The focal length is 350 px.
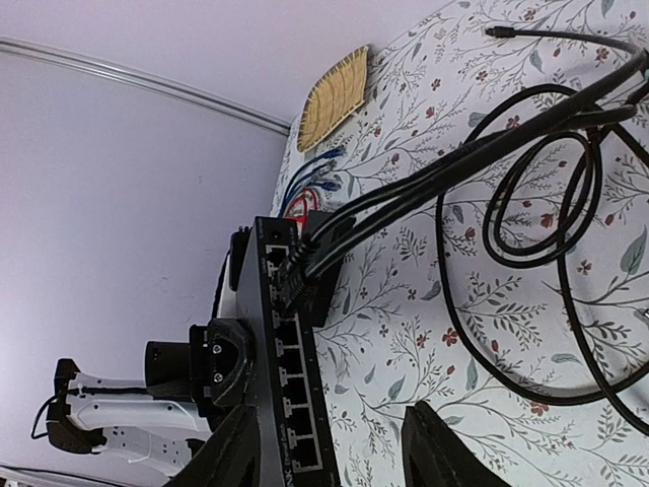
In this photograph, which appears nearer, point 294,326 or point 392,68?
point 294,326

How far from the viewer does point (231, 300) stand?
0.274m

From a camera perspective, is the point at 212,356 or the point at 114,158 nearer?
the point at 212,356

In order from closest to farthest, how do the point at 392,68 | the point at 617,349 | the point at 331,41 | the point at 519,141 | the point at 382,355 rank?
the point at 519,141, the point at 617,349, the point at 382,355, the point at 392,68, the point at 331,41

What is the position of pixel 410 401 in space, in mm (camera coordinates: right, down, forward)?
(81, 153, 303)

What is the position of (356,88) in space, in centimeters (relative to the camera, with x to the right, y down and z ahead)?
(4.8, -24.6, 51.9)

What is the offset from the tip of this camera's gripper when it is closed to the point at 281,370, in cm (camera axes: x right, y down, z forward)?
(-2.2, 0.6, 5.5)

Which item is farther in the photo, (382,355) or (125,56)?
(125,56)

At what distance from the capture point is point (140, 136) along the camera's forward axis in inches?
27.76

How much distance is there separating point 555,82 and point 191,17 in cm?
57.7

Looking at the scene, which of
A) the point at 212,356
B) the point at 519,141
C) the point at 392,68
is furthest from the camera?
the point at 392,68

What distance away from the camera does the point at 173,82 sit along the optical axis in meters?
0.726

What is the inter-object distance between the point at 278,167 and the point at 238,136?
132mm

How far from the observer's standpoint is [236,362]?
0.195 meters

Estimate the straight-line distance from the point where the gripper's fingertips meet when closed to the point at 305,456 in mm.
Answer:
53

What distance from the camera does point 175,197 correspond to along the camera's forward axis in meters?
0.750

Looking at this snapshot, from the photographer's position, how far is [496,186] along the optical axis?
278mm

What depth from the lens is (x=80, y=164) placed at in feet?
2.081

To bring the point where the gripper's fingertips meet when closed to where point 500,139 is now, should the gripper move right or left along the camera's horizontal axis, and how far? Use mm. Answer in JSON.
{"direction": "right", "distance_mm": 50}

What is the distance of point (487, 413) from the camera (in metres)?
0.228

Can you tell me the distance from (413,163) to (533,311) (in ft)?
0.741

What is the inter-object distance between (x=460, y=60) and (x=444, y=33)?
0.230ft

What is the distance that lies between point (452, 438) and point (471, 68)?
0.379 meters

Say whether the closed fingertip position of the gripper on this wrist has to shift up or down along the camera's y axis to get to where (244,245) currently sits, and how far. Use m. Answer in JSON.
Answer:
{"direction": "up", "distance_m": 0.050}

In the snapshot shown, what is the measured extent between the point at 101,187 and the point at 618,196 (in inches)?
33.94

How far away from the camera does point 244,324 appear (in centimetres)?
21.9

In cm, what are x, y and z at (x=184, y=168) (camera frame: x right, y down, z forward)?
(-33.6, -17.2, 75.9)
